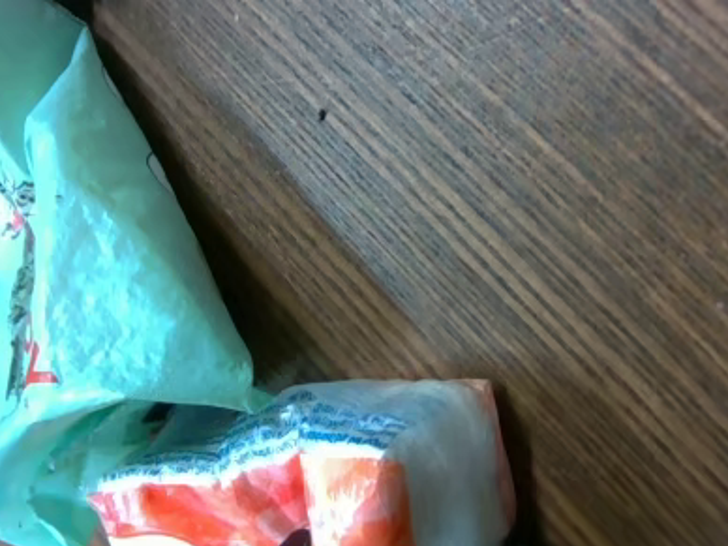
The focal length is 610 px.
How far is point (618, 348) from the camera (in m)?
0.082
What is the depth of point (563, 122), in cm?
7.8
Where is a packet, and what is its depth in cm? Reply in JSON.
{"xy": [364, 462], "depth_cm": 7.0}
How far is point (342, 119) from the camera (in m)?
0.093
